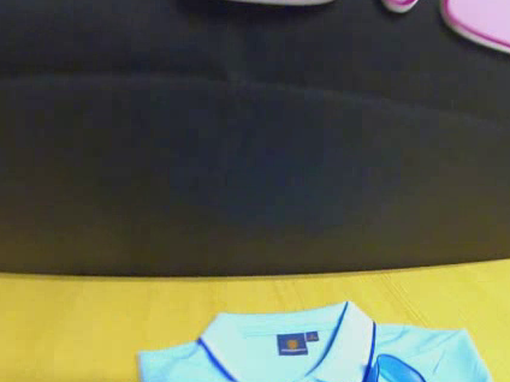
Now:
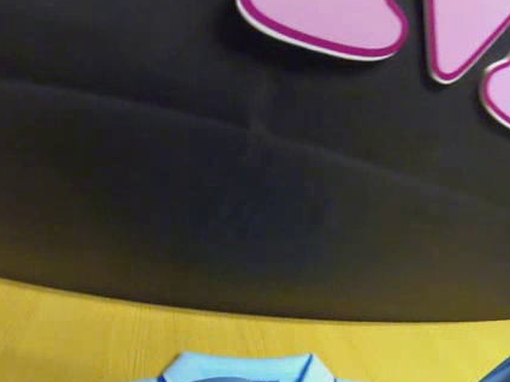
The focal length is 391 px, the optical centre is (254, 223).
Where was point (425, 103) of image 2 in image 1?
[391, 33]
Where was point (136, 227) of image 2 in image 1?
[152, 196]
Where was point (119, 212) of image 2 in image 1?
[133, 183]
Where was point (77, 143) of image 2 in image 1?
[80, 124]
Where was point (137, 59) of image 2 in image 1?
[115, 39]
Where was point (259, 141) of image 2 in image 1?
[242, 92]
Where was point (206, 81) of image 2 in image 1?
[179, 46]
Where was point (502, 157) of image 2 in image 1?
[490, 75]
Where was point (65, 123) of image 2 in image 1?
[66, 107]
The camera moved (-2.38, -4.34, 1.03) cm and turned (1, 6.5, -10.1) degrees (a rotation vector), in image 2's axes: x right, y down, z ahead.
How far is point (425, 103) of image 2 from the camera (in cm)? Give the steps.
Same point in image 1: (391, 33)
Lens distortion: too large to triangulate
Estimated depth ≈ 25.9 cm
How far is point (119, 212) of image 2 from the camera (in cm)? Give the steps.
Same point in image 1: (133, 183)
Lens distortion: too large to triangulate
Estimated depth ≈ 29.6 cm
